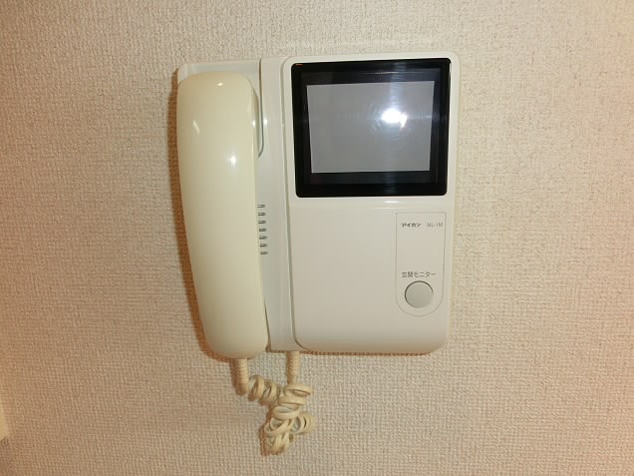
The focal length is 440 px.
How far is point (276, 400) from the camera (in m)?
0.35
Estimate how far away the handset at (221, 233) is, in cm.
31.8
